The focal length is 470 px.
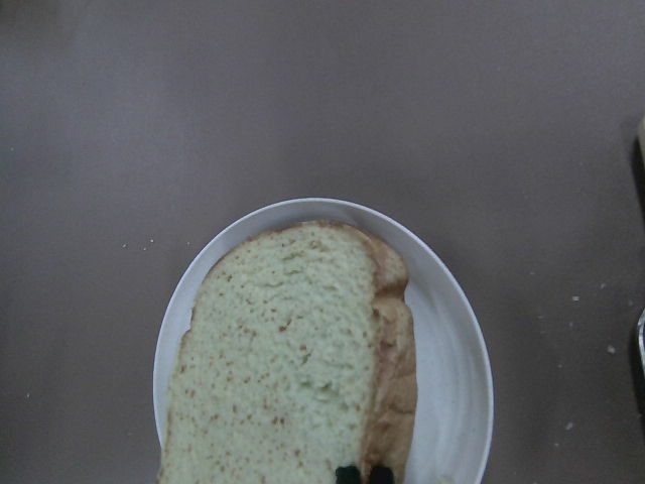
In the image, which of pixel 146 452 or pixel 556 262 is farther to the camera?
pixel 146 452

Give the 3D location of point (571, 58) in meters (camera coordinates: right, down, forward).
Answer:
(0.129, -0.094, 0.241)

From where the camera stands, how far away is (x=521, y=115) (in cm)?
24.8

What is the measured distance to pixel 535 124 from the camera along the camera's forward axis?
0.801ft

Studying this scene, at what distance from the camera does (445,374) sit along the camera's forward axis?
0.781 ft

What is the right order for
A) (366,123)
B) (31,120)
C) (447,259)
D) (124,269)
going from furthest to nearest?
(31,120), (124,269), (366,123), (447,259)

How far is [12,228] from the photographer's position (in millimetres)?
435

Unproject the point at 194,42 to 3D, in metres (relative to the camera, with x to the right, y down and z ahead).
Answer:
(-0.102, -0.156, 0.367)

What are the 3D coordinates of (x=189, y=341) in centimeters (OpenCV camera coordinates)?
(-7.2, 5.4, 25.1)

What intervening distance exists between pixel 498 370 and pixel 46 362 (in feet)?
1.154

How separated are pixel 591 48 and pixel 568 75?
0.016 metres

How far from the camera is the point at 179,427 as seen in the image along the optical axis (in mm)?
236

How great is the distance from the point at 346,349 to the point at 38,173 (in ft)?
1.220

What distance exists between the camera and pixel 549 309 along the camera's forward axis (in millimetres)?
227

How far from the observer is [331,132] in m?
0.298

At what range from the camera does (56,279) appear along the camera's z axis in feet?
1.295

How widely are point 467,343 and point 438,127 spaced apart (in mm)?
121

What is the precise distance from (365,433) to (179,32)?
33.7 cm

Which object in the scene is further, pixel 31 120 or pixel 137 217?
pixel 31 120

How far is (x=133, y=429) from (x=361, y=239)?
231 mm

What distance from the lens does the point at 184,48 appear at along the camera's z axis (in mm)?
370

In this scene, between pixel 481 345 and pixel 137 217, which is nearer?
pixel 481 345

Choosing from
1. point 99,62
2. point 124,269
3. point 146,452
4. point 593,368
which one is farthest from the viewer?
point 99,62
